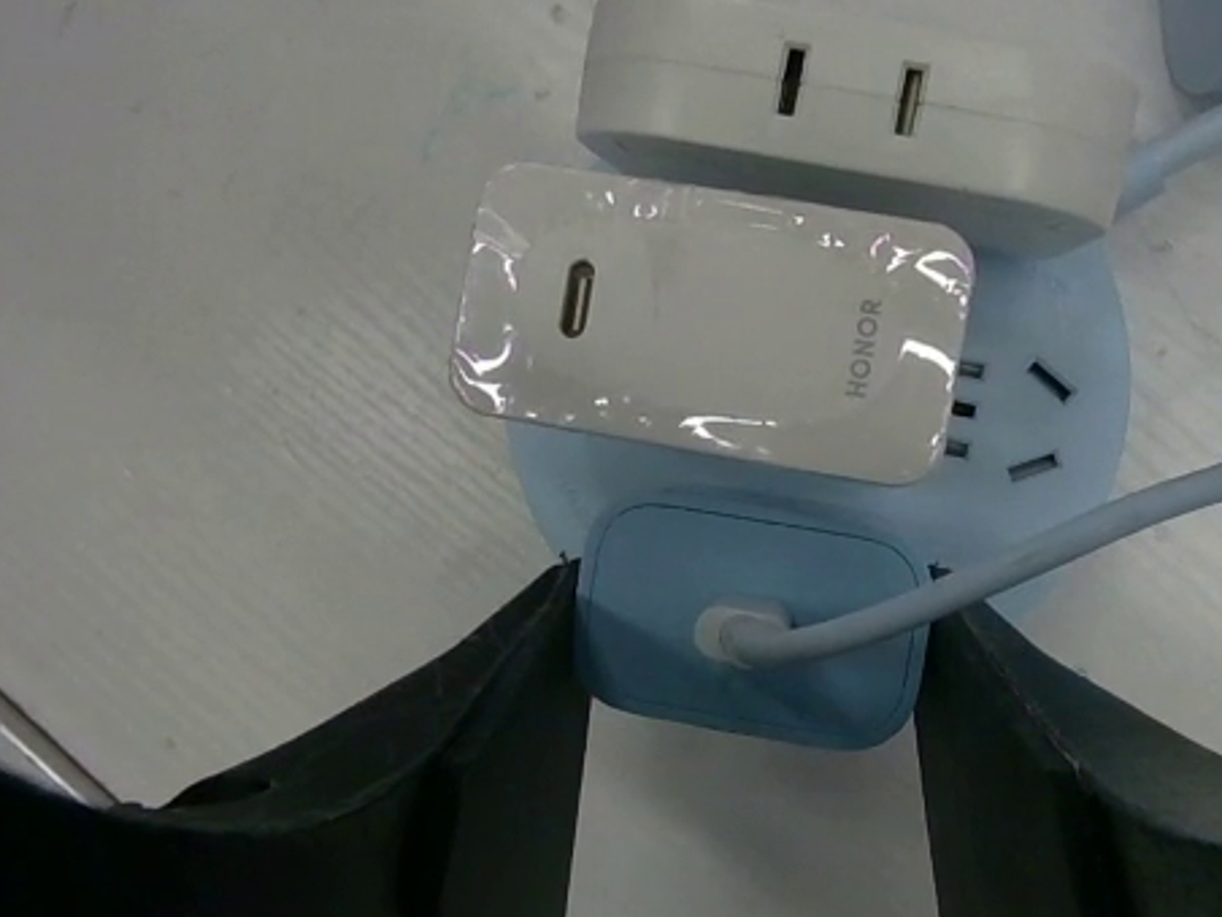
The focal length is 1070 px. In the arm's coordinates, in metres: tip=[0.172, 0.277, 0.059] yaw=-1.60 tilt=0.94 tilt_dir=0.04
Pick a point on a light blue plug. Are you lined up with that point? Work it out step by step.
Light blue plug: pixel (747, 661)
Where the gripper would land if it went straight down: (752, 593)
Gap right in the image ≈ 0.002 m
Gap up in the image ≈ -0.007 m
Image right, in the arm's axes = (cos(yaw), sin(yaw)) = (cos(-1.60), sin(-1.60)) = (-0.029, -1.000)
Image up, in the arm's axes = (-sin(yaw), cos(yaw)) = (1.000, -0.029)
Move = gap right × image right + gap up × image up = 0.002 × (-0.029, -1.000) + (-0.007) × (1.000, -0.029) = (-0.007, -0.002) m
Goal = tip + move = (0.172, 0.277) + (-0.007, -0.002) = (0.165, 0.275) m
Length of the move = √((-0.007)² + (-0.002)²) = 0.007 m
Lined up (within 0.02 m)? 0.007 < 0.02, so yes
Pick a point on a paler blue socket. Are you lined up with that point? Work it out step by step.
Paler blue socket: pixel (1066, 423)
Where the gripper would land if it went straight down: (752, 593)
Gap right in the image ≈ 0.049 m
Gap up in the image ≈ 0.026 m
Image right, in the arm's axes = (cos(yaw), sin(yaw)) = (cos(-1.60), sin(-1.60)) = (-0.029, -1.000)
Image up, in the arm's axes = (-sin(yaw), cos(yaw)) = (1.000, -0.029)
Move = gap right × image right + gap up × image up = 0.049 × (-0.029, -1.000) + 0.026 × (1.000, -0.029) = (0.025, -0.050) m
Goal = tip + move = (0.172, 0.277) + (0.025, -0.050) = (0.197, 0.227) m
Length of the move = √(0.025² + (-0.050)²) = 0.056 m
Lined up (within 0.02 m)? 0.056 ≥ 0.02, so no
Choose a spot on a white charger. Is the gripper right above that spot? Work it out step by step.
White charger: pixel (688, 328)
Where the gripper would land if it went straight down: (752, 593)
Gap right in the image ≈ -0.003 m
Gap up in the image ≈ 0.030 m
Image right, in the arm's axes = (cos(yaw), sin(yaw)) = (cos(-1.60), sin(-1.60)) = (-0.029, -1.000)
Image up, in the arm's axes = (-sin(yaw), cos(yaw)) = (1.000, -0.029)
Move = gap right × image right + gap up × image up = -0.003 × (-0.029, -1.000) + 0.030 × (1.000, -0.029) = (0.030, 0.002) m
Goal = tip + move = (0.172, 0.277) + (0.030, 0.002) = (0.202, 0.279) m
Length of the move = √(0.030² + 0.002²) = 0.030 m
Lined up (within 0.02 m)? 0.030 ≥ 0.02, so no
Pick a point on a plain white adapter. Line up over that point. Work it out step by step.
Plain white adapter: pixel (850, 98)
Where the gripper would land if it went straight down: (752, 593)
Gap right in the image ≈ 0.014 m
Gap up in the image ≈ 0.053 m
Image right, in the arm's axes = (cos(yaw), sin(yaw)) = (cos(-1.60), sin(-1.60)) = (-0.029, -1.000)
Image up, in the arm's axes = (-sin(yaw), cos(yaw)) = (1.000, -0.029)
Move = gap right × image right + gap up × image up = 0.014 × (-0.029, -1.000) + 0.053 × (1.000, -0.029) = (0.053, -0.016) m
Goal = tip + move = (0.172, 0.277) + (0.053, -0.016) = (0.225, 0.261) m
Length of the move = √(0.053² + (-0.016)²) = 0.055 m
Already lined up (within 0.02 m)? 0.055 ≥ 0.02, so no
